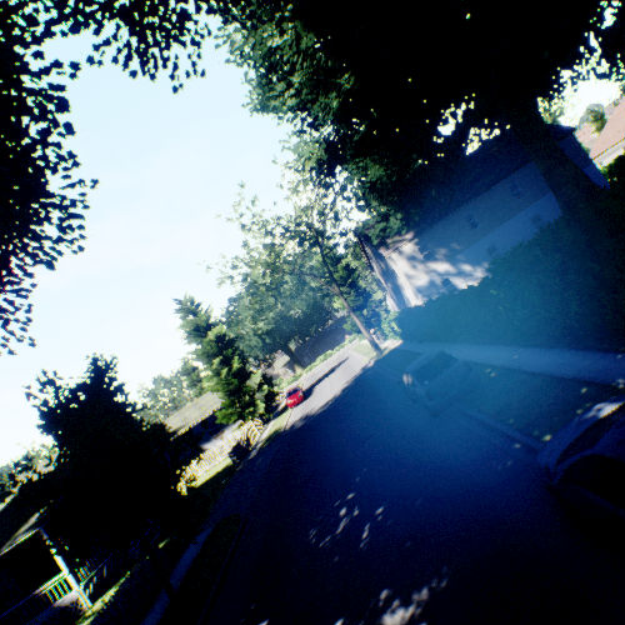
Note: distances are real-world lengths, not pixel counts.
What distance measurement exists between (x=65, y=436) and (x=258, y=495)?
963cm

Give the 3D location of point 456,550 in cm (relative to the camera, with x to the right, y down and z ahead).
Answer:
(248, 405, 680)

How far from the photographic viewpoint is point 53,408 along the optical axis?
470 inches

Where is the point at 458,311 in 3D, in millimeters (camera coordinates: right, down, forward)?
(7073, -37, 18882)

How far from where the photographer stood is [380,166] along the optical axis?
2578 cm

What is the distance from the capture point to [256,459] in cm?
2710

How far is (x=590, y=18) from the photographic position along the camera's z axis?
73.6 feet

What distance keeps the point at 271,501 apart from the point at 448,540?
10.6 m

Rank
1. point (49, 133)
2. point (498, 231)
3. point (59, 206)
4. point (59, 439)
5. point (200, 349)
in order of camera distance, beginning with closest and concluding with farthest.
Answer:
1. point (59, 439)
2. point (59, 206)
3. point (49, 133)
4. point (498, 231)
5. point (200, 349)

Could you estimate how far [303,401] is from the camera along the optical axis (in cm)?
4078

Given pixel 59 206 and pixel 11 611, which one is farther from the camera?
pixel 11 611

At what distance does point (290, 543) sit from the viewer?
11.6 metres

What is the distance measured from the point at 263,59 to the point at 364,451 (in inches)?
939

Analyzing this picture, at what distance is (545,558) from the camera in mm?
5487

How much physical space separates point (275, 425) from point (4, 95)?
96.1 feet

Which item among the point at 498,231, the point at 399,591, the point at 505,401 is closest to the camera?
the point at 399,591

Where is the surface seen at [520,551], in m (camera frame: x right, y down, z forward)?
(3.11, 3.56, 5.87)

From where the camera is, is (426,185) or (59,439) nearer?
(59,439)

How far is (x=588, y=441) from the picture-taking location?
4.76 m

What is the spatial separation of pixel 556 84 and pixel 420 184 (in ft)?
37.0

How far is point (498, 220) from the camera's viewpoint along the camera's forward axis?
1341 inches

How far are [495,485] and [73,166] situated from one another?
15.7m

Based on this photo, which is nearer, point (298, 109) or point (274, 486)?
point (274, 486)
